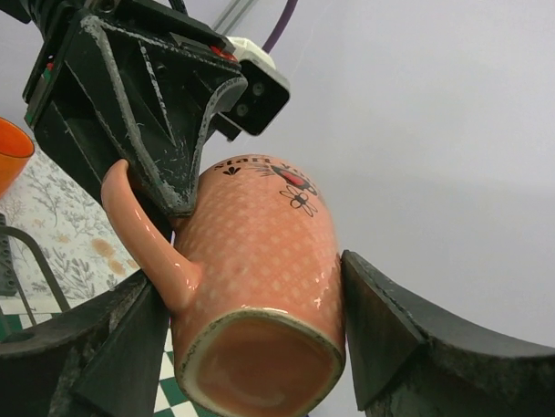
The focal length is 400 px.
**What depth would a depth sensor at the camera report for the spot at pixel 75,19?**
Approximately 14.5 cm.

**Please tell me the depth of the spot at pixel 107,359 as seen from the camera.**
Around 8.1 cm.

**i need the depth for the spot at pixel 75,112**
Depth: 15.5 cm.

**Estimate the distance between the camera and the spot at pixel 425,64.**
Somewhere near 65.8 cm.

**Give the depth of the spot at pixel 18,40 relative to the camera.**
I'd estimate 63.3 cm.

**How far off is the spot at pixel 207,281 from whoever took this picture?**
11.0 cm or so.

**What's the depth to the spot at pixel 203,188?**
14.9 cm from the camera.

